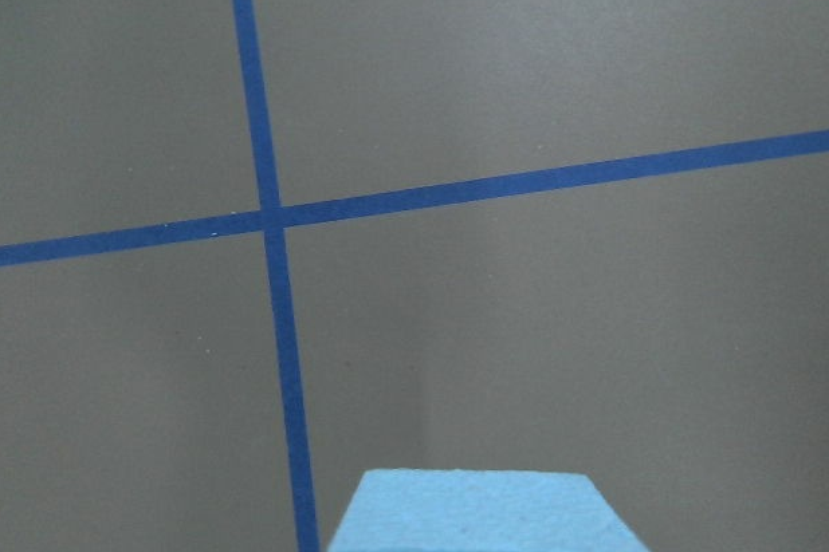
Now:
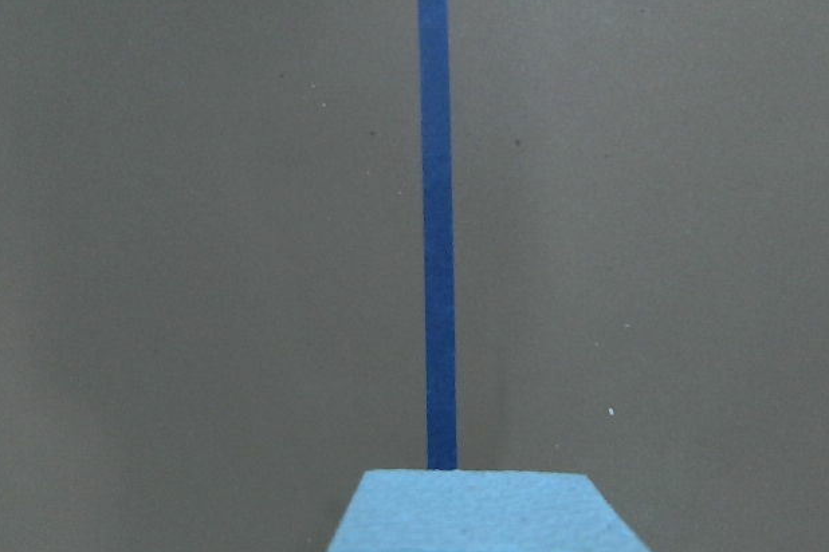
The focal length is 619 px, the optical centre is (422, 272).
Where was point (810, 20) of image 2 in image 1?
[552, 250]
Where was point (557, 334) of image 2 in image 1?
hidden
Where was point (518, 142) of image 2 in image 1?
[348, 362]
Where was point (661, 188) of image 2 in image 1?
[455, 385]
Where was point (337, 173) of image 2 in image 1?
[221, 397]
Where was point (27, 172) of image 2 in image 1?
[8, 415]
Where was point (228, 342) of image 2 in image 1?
[154, 527]
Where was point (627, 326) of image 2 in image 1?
hidden
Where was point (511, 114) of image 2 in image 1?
[341, 342]
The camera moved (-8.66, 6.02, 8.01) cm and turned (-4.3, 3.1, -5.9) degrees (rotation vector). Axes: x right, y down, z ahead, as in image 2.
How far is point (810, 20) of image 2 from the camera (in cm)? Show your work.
Match in image 1: (552, 250)
Lens distortion: small
Corrected for the turn = (552, 250) rotated by (4.3, -3.1, 5.9) degrees = (522, 216)
Shift in x = 522 - 810 = -288 px
Pixels from centre = 522 - 422 = 100 px
Depth = (focal length * move right - pixels from centre * move ahead) / shift = (619 * (-8.66) - 100 * 8.01) / (-288) = (-5360.54 - 801) / (-288) = -6161.54 / (-288) = 21.4 cm
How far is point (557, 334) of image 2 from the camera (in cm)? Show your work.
Match in image 1: hidden, so can't triangulate
Depth by eye ≈ 21.1 cm
